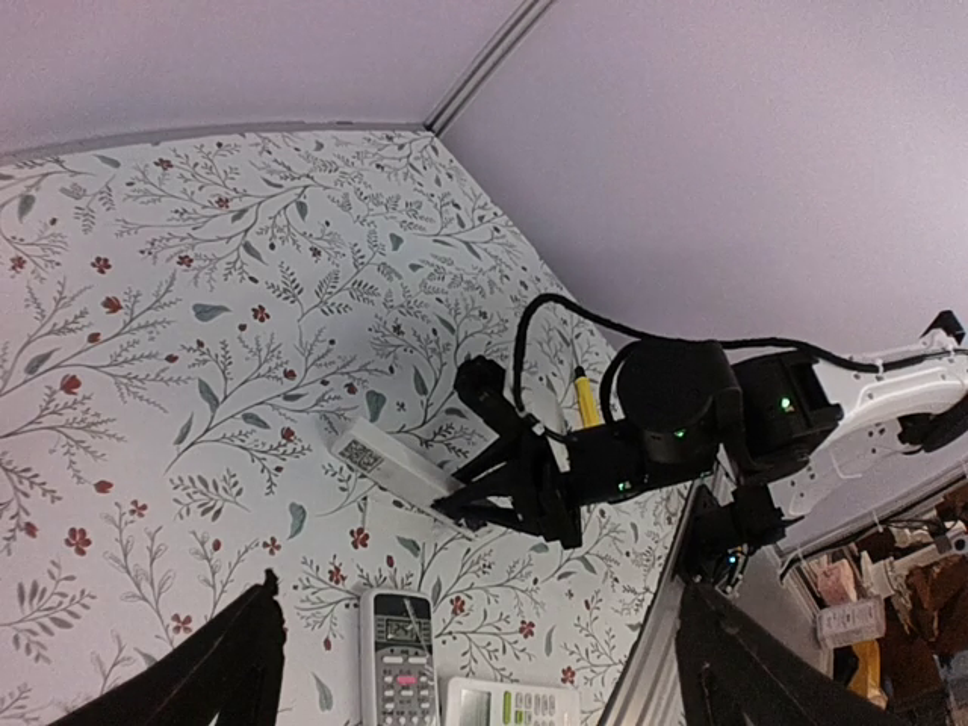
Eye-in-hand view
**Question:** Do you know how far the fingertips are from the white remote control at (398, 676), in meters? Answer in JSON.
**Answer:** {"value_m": 0.260}

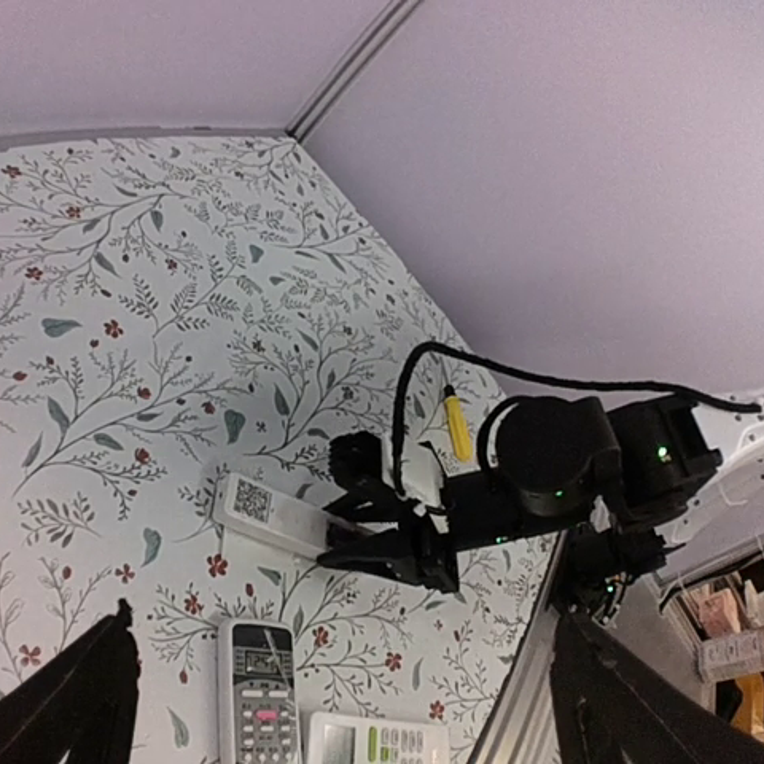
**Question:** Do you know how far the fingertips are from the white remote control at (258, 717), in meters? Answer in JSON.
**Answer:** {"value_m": 0.261}

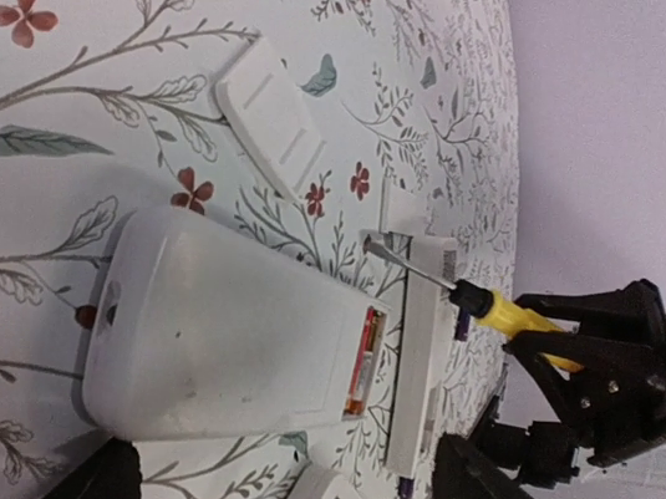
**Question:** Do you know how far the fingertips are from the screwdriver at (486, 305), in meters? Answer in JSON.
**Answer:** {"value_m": 0.130}

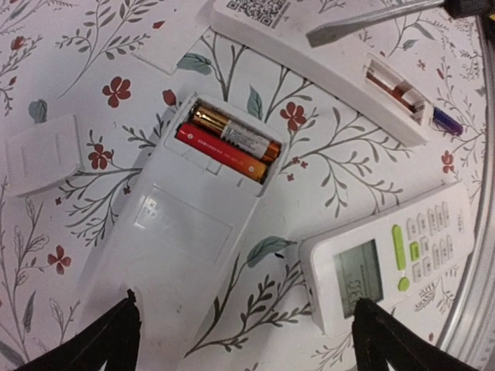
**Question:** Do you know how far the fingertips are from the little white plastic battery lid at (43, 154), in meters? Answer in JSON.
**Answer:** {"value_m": 0.126}

